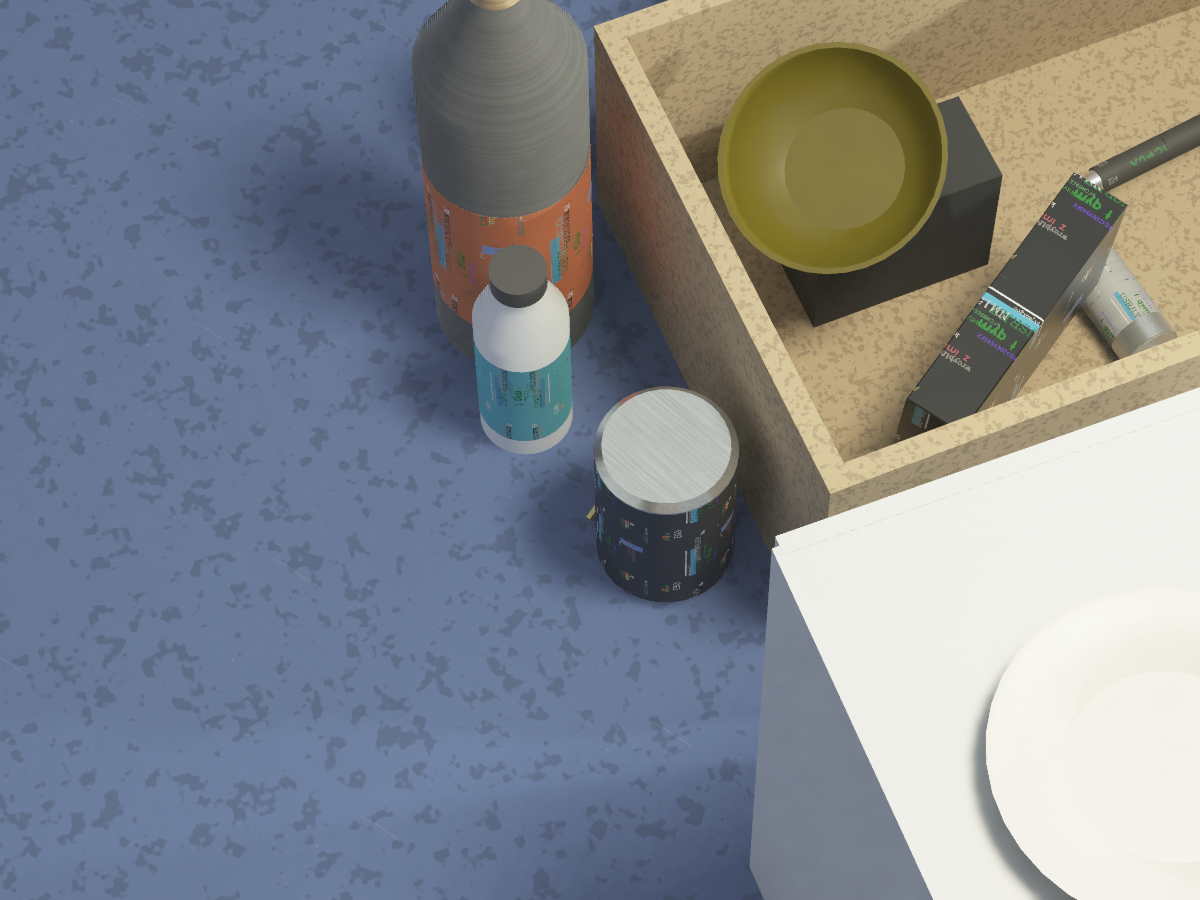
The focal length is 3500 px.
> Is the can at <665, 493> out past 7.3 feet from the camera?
no
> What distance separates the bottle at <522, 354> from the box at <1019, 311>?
~0.8 feet
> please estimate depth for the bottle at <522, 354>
~5.9 feet
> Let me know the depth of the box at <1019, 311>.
~5.9 feet
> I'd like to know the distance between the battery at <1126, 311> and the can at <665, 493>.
~1.0 feet
